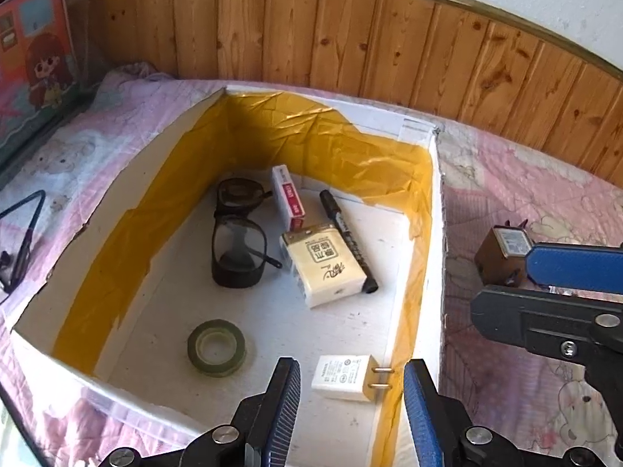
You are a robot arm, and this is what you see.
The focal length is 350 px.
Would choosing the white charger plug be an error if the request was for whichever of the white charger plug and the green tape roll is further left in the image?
Yes.
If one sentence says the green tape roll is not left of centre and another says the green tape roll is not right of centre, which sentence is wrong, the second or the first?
The first.
